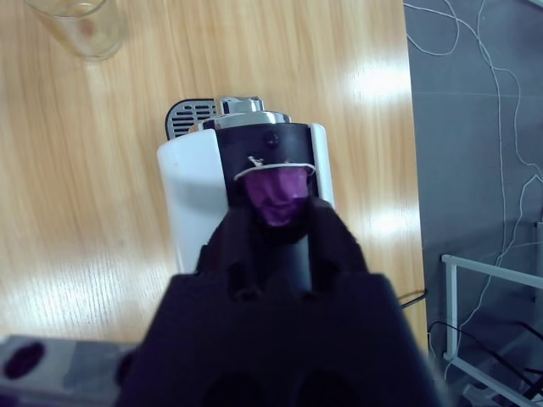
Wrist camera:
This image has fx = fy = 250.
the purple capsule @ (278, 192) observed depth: 11.2 centimetres.
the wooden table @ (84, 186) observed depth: 26.9 centimetres.
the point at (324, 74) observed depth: 36.9 centimetres.
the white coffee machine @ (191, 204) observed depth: 12.5 centimetres.
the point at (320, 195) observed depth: 13.9 centimetres.
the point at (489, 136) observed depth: 170.8 centimetres.
